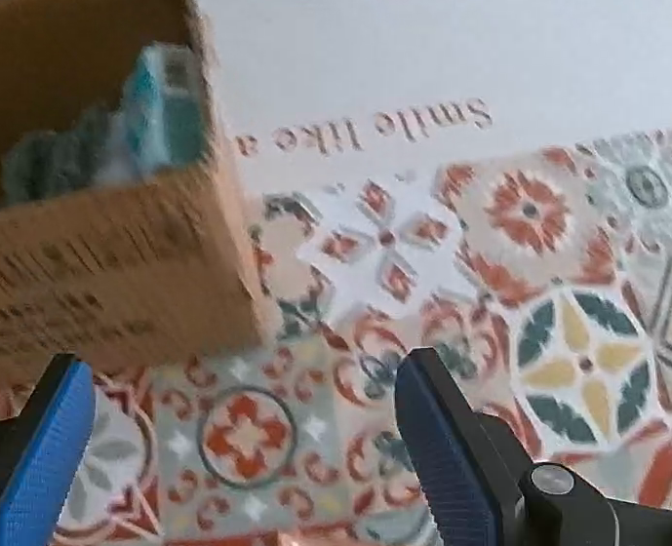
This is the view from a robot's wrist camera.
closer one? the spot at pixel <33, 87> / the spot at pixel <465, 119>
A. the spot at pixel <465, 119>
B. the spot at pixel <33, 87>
B. the spot at pixel <33, 87>
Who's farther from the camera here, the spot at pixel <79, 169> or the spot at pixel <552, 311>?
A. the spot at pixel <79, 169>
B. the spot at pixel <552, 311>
B. the spot at pixel <552, 311>
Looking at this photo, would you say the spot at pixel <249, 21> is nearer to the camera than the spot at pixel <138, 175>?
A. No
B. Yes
A. No
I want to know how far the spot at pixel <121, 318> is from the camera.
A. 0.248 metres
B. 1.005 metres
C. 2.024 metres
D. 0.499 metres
A. 0.248 metres
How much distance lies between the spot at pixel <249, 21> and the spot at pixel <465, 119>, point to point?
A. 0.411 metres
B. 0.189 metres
B. 0.189 metres
